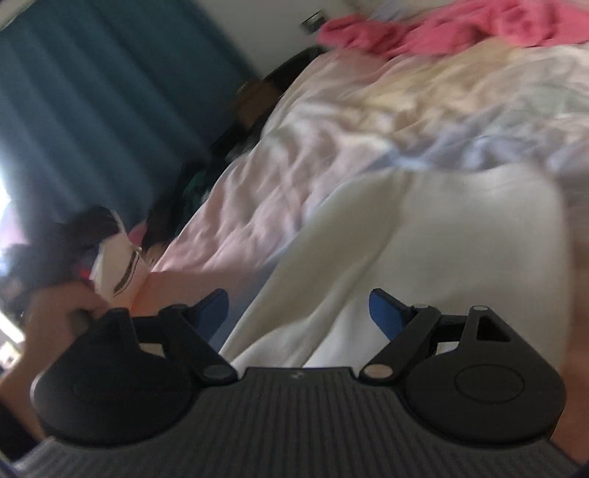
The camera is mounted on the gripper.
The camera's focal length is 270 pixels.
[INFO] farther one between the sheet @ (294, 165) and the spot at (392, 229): the sheet @ (294, 165)
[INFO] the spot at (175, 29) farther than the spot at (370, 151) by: 85.4 centimetres
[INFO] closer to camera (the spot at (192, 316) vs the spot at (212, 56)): the spot at (192, 316)
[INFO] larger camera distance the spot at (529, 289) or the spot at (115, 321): the spot at (529, 289)
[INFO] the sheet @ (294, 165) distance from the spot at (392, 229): 25.5 centimetres
